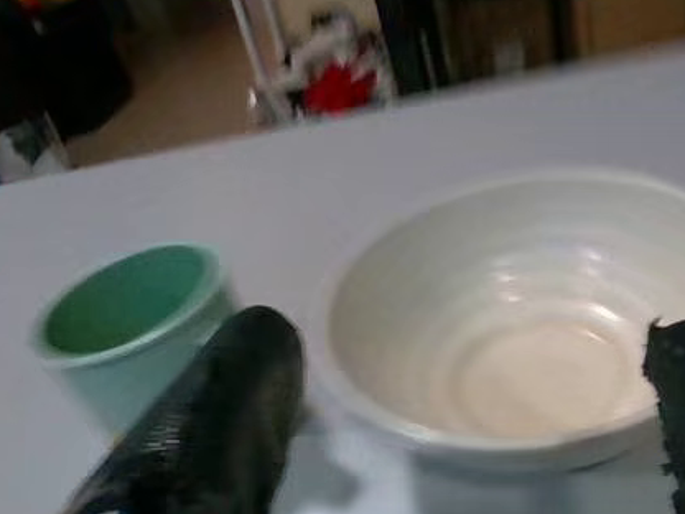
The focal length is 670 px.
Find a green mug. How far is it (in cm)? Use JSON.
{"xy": [121, 312], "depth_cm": 32.1}
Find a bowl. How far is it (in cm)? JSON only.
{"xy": [483, 331], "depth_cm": 32.5}
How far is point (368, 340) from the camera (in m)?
0.291
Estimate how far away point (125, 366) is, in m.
0.258
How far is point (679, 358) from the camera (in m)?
0.088
